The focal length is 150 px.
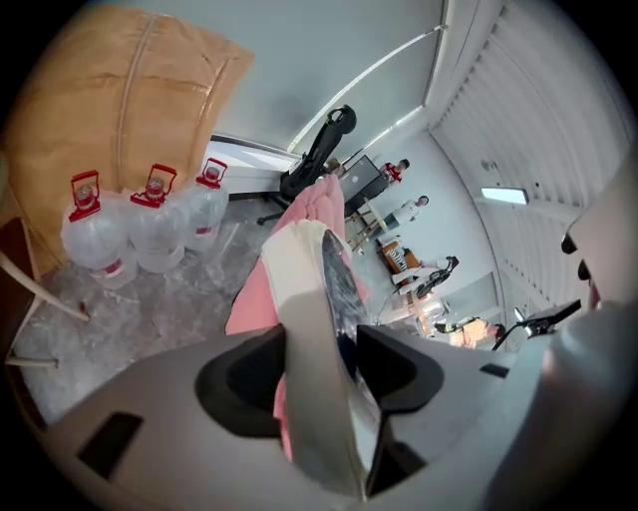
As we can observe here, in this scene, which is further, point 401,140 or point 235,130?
point 401,140

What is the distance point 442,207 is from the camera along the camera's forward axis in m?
2.858

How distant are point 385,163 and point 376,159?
501 millimetres

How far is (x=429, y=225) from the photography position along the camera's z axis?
3096 mm

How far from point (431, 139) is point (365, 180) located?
2.717 m

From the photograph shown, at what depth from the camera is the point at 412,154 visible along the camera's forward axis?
8.752 feet

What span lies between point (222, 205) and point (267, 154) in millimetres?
740

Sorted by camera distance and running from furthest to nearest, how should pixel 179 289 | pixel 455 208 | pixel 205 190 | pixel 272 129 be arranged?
1. pixel 455 208
2. pixel 272 129
3. pixel 179 289
4. pixel 205 190

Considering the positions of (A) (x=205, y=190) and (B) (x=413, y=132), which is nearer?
(A) (x=205, y=190)

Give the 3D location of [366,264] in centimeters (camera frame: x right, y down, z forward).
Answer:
(80.9, 17.0, 250.9)

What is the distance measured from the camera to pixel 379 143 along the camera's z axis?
215.6cm

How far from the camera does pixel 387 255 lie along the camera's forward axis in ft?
10.055

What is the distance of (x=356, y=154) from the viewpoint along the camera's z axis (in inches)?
91.16

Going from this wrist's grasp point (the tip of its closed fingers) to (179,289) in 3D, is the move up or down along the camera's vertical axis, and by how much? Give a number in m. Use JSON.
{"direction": "down", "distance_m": 0.152}

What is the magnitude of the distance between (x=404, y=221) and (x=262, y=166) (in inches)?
102.11

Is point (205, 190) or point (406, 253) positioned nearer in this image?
point (205, 190)

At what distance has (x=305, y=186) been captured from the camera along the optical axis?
1.023 metres

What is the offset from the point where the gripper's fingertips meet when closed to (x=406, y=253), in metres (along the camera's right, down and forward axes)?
(1.983, -0.101, 3.054)

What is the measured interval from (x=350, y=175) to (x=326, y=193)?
1.565m

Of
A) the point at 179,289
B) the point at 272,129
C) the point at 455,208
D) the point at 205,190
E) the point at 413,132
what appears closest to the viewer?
the point at 205,190

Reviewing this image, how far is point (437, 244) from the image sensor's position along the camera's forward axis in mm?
3158

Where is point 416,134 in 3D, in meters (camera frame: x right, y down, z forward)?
(2.034, -2.536, 2.324)

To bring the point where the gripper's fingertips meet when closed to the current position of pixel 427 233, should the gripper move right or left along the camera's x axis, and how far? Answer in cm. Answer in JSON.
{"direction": "right", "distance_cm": 260.0}

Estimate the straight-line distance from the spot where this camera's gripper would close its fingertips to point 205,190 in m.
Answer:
0.759

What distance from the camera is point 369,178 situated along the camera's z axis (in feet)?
5.124

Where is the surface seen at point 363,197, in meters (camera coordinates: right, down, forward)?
(0.549, -0.719, 1.759)

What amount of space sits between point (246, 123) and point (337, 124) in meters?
0.560
